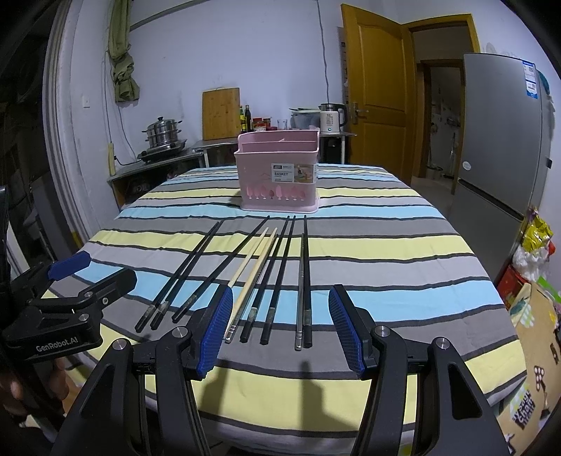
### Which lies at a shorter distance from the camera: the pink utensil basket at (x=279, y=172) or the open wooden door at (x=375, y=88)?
pink utensil basket

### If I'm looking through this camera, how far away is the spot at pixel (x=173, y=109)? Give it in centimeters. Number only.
141.1

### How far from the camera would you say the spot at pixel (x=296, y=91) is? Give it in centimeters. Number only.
157.4

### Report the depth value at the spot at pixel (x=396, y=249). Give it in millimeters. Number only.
266

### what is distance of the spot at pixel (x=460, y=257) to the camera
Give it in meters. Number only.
0.229

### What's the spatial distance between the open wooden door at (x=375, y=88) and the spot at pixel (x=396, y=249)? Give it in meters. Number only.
1.778

